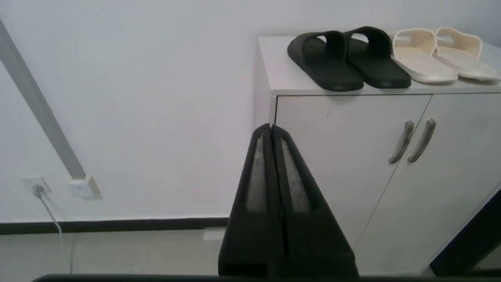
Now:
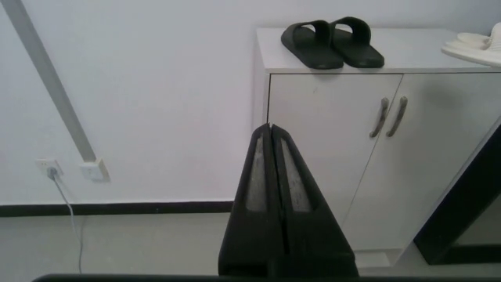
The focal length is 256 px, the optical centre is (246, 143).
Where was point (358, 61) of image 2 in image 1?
[381, 81]
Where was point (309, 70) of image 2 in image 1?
[323, 92]
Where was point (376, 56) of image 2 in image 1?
[402, 76]
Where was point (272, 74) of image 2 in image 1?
[279, 96]
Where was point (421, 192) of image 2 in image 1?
[442, 218]
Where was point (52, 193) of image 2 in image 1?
[39, 211]
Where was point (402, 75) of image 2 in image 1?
[431, 96]
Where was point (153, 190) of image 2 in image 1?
[148, 207]
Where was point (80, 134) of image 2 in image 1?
[66, 150]
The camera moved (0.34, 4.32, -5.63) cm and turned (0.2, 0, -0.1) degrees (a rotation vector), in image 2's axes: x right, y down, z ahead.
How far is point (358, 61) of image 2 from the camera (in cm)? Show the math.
Same point in image 1: (381, 81)
Lens distortion: small
Corrected for the turn = (381, 81) rotated by (-0.2, 0, 0.1) degrees = (381, 82)
Disparity in x = 381 - 358 = 23 px
Pixels from centre = 381 - 246 = 135 px
Depth = (focal length × move right - pixels from centre × move ahead) / disparity = (256 × 0.34 - 135 × (-5.63)) / 23 = (87.04 - (-760.05)) / 23 = 847.09 / 23 = 36.8 cm
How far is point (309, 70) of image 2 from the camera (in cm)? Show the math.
Same point in image 1: (323, 92)
Lens distortion: small
Corrected for the turn = (323, 92) rotated by (-0.2, 0, 0.1) degrees = (323, 93)
Disparity in y = 93 - 70 = 23 px
Pixels from centre = 93 - 143 = -50 px
Depth = (focal length × move down - pixels from centre × move ahead) / disparity = (256 × 4.32 - (-50) × (-5.63)) / 23 = (1105.92 - 281.5) / 23 = 824.42 / 23 = 35.8 cm
